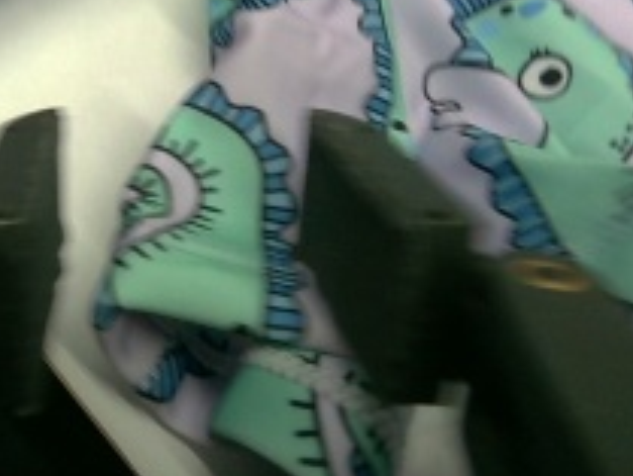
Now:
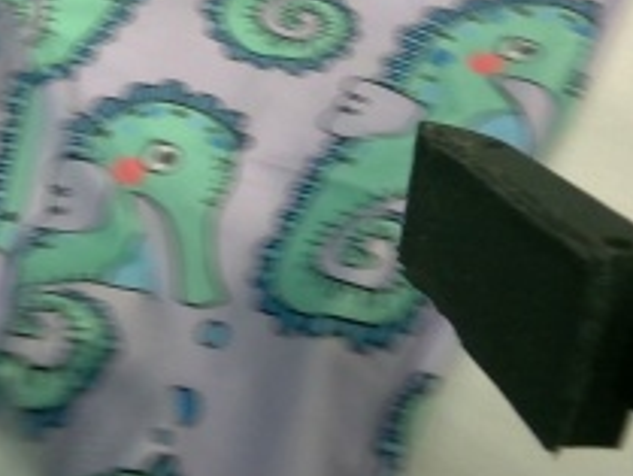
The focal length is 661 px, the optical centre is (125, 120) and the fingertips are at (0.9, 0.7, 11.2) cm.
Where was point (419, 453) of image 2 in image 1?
out of view
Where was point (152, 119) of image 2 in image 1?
[536, 27]
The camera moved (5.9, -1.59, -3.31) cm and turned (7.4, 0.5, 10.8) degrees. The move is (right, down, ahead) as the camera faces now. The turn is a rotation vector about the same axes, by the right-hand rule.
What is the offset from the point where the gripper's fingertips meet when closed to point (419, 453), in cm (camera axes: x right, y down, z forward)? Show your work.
In image 1: out of view, so can't triangulate
Depth ≈ 12.8 cm
Right of the camera = (x − centre x) × depth / focal length = (419 − 125) × 12.8 / 661 = 5.7 cm
Down from the camera = (y − centre y) × depth / focal length = (453 − 120) × 12.8 / 661 = 6.4 cm
From the fingertips = (right, down, depth) − fingertips = (5.7, 6.4, 12.8) − (0.9, 0.7, 11.2) = (4.8, 5.7, 1.6) cm
If I closed now, would that point be between the fingertips? no
